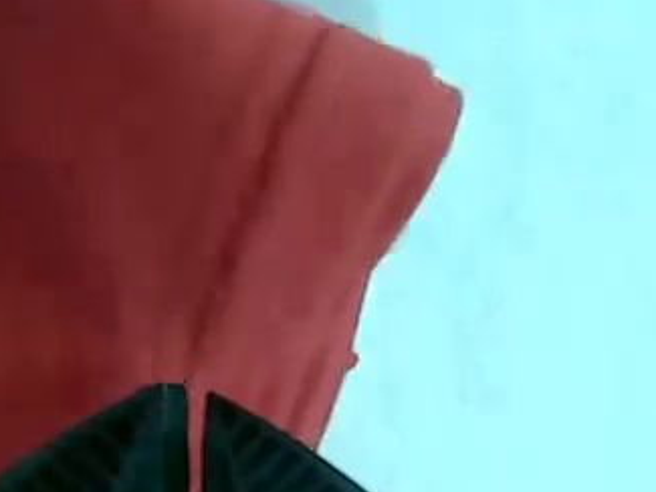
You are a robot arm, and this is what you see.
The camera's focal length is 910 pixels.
### what's the real distance the surface at [1, 234] to the surface at [574, 291]
Report lengths in centimeters. Answer in JSON.
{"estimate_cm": 10.8}

### What's the depth to the surface at [178, 5] in centimeters? Answer in JSON.
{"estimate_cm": 14.0}

### Compute the depth of the surface at [574, 291] in camera coordinates. Report lengths in centimeters. Answer in JSON.
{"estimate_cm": 18.1}

### At what distance from the camera does the surface at [535, 154] appear in centimeters? Answer in JSON.
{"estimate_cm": 17.6}

### What's the distance from my viewpoint to the surface at [650, 374] in centimeters? Answer in JSON.
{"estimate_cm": 18.6}

